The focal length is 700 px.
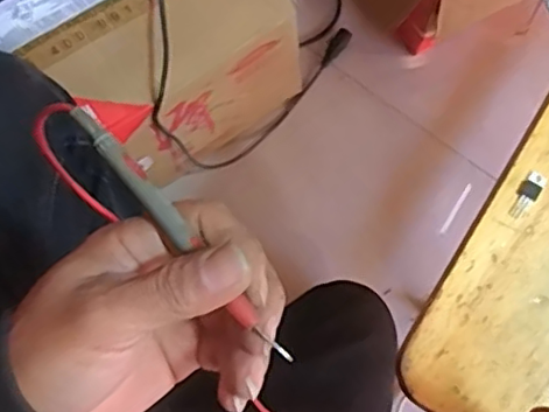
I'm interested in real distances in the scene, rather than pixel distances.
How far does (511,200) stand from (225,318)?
18.3cm

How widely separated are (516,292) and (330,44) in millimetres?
662

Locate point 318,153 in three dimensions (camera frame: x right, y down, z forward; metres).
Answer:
(0.064, -0.075, 0.995)

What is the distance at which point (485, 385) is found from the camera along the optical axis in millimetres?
383

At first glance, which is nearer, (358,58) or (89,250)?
(89,250)

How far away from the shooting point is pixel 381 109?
100.6 cm

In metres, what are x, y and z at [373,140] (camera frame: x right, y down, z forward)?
(0.145, -0.095, 1.006)

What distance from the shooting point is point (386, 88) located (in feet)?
3.290

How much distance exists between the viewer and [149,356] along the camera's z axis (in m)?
0.329

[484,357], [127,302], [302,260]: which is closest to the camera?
[127,302]

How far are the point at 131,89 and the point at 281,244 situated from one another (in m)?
0.372

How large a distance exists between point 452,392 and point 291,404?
0.278 m

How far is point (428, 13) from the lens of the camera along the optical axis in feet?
2.825

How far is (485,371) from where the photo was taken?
0.385 m

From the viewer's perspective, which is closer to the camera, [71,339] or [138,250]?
[71,339]

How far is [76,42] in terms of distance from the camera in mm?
646

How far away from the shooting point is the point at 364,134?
39.51 inches

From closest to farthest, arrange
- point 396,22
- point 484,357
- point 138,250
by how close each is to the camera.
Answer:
point 138,250 < point 484,357 < point 396,22

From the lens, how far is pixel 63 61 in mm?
649

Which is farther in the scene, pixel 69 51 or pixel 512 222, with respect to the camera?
pixel 69 51

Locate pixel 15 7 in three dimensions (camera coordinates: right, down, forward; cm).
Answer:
(-21.1, -16.3, 58.5)

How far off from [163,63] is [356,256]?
434 mm

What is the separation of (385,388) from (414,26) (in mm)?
479
